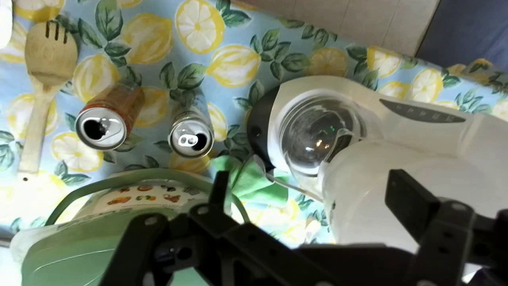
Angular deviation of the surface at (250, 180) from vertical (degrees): 68°
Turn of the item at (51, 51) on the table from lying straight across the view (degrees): 70°
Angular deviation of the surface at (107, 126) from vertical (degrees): 85°
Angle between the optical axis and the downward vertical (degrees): 27°
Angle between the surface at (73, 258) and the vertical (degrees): 67°
